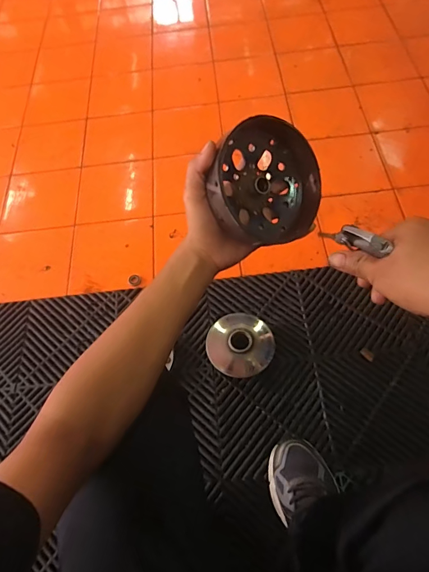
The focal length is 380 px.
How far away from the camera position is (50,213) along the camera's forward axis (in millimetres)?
961

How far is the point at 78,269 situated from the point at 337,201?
635mm

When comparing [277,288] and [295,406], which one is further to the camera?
[277,288]

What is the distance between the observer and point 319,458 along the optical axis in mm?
636

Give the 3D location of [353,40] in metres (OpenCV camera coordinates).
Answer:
(0.425, -0.749, 1.160)

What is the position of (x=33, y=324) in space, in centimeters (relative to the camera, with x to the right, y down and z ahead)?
(-39.4, 8.4, 82.6)

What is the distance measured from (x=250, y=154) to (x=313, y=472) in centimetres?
49.4

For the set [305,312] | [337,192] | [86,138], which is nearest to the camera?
[305,312]

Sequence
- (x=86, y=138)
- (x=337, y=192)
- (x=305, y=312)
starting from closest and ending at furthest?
(x=305, y=312) → (x=337, y=192) → (x=86, y=138)

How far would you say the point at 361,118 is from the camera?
40.38 inches

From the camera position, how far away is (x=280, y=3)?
4.165ft

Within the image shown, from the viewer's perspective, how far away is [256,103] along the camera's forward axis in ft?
3.53

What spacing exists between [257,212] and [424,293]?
8.75 inches

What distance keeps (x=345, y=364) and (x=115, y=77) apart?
107.5 centimetres

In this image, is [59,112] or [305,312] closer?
[305,312]

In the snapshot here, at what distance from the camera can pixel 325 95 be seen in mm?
1081

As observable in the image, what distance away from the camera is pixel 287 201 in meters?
0.45

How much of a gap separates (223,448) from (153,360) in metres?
0.38

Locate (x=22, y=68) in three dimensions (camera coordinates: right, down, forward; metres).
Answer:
(-0.616, -0.696, 1.215)

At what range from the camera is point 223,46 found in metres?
1.19

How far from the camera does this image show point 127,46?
1232mm

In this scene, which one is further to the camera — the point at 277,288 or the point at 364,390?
the point at 277,288

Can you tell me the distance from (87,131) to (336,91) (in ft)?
2.37
